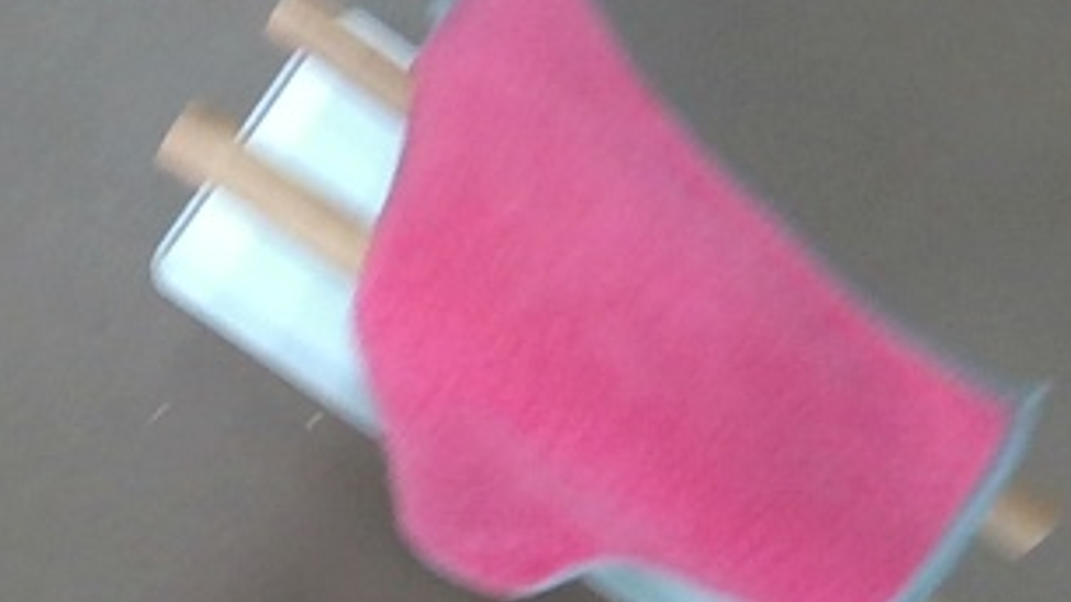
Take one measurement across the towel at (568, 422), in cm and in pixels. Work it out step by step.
Real size ≈ 12.7 cm
Edges: (433, 566), (769, 210)
Size in the image = sqrt((769 - 433)^2 + (566 - 210)^2) = 490 px
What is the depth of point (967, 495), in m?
0.317
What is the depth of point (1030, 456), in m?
0.449
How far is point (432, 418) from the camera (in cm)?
30.9
